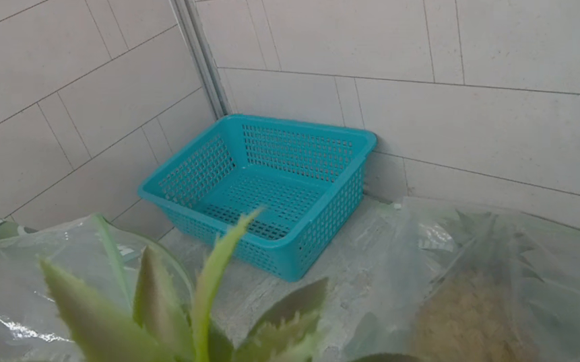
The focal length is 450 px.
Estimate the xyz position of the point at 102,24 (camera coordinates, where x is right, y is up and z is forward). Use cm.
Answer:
(-33.2, 25.5, 73.2)

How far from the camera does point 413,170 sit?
0.687 meters

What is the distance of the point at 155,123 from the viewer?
0.849 metres

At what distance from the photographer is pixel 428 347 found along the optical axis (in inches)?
17.11

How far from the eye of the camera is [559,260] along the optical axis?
555mm

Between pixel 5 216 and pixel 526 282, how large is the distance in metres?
0.727

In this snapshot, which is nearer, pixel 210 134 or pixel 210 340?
pixel 210 340

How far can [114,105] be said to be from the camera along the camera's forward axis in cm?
78.3

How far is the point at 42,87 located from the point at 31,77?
22 mm

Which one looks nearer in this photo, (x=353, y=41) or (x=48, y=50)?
(x=353, y=41)

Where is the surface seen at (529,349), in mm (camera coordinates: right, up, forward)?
(192, -126, 425)

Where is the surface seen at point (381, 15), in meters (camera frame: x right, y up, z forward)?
(0.112, 0.197, 0.575)

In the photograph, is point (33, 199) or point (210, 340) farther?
point (33, 199)

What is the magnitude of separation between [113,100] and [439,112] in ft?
1.781

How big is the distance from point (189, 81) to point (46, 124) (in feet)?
0.935

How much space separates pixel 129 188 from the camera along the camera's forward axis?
0.845 meters

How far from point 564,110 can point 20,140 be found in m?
0.745

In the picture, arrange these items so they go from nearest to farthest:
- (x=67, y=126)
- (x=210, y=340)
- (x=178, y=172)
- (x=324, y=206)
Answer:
(x=210, y=340) → (x=324, y=206) → (x=67, y=126) → (x=178, y=172)

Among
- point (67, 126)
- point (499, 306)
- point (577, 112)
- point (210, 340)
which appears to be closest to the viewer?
point (210, 340)

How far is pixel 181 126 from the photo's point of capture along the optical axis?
0.892 m

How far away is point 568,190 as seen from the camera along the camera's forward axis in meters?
0.565

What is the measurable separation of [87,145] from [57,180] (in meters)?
0.074

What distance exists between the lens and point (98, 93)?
75.7 cm
